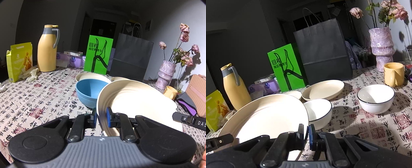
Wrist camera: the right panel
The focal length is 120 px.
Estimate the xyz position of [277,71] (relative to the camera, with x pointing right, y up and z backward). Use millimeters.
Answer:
(-199, 81, -767)

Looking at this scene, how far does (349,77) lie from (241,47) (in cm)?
328.5

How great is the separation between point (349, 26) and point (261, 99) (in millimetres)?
3257

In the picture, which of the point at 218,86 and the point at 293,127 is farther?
the point at 218,86

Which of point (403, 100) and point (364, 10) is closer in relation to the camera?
point (403, 100)

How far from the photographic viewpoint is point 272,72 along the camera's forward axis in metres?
3.129

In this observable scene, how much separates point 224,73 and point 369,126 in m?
0.811

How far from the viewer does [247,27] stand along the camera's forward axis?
277.5 centimetres

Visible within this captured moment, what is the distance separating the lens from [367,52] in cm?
194.3

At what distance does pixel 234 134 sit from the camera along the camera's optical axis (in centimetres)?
19.5

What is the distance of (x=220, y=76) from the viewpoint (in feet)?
9.513

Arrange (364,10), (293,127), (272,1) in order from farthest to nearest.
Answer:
(272,1) > (364,10) > (293,127)

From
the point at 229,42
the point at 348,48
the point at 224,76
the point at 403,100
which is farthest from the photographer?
the point at 229,42

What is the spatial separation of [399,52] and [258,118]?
4.156 feet

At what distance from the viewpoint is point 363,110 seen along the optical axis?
363mm

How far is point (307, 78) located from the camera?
0.742 metres

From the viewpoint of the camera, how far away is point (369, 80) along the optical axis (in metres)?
0.556

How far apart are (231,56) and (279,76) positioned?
3.196 metres

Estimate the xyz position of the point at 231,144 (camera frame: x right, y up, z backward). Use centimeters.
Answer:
(-14.3, -10.7, -17.4)

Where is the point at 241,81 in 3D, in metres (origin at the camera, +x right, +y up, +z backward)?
(-0.434, 0.024, -0.716)

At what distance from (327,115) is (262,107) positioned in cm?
16.9

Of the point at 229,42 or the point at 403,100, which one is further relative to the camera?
the point at 229,42

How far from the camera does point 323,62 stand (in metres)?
0.666
